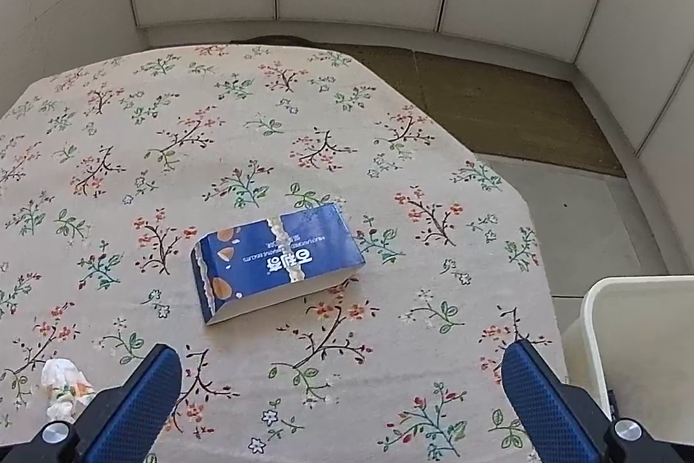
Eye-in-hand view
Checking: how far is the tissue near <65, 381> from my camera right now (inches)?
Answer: 7.0 in
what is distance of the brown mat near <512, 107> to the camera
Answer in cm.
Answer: 85.2 cm
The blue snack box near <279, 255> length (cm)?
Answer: 10.6 cm
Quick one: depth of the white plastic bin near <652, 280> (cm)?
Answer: 26.4 cm
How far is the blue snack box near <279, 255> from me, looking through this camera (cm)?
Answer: 24.7 cm
